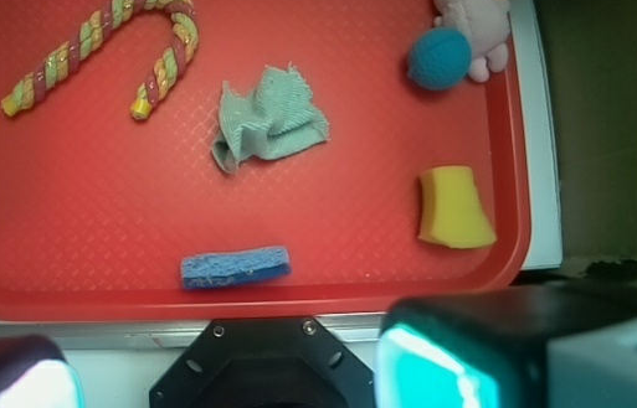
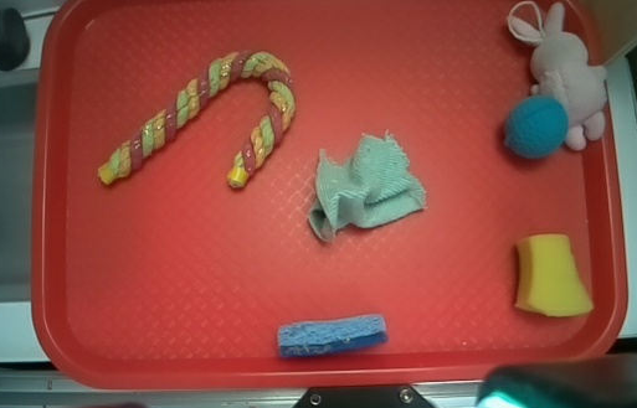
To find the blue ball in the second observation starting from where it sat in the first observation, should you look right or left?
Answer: right
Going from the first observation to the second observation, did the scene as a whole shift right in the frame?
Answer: yes
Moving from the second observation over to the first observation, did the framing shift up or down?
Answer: down
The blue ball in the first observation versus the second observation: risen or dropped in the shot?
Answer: risen
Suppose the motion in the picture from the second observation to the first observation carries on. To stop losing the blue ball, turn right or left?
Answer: left
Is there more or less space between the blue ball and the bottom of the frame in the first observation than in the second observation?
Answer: more
